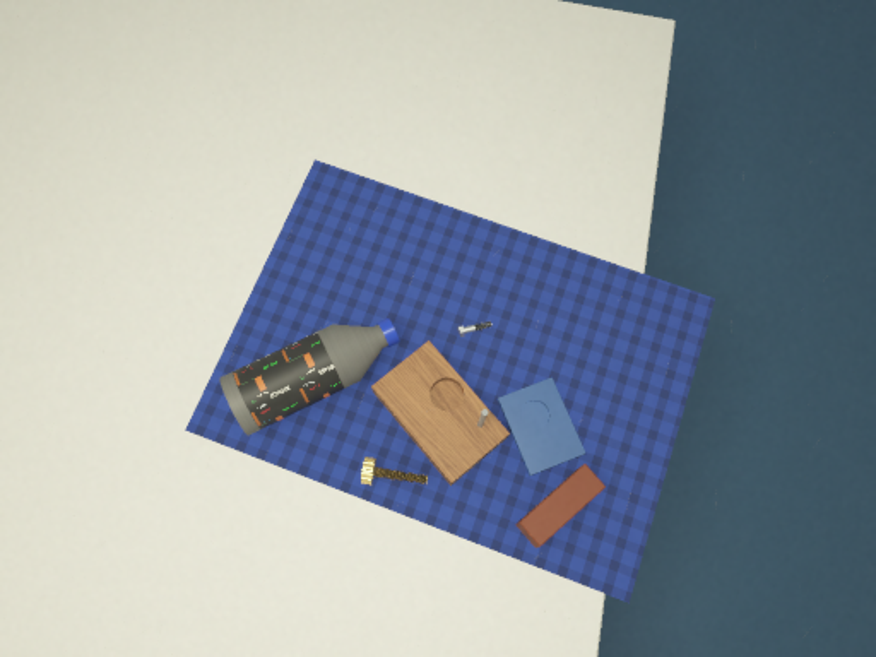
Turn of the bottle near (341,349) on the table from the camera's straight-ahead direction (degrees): 60 degrees
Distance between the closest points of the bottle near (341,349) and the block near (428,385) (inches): 0.5 in
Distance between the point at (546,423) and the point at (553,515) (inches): 4.2 in
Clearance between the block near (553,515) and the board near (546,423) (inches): 0.4 in
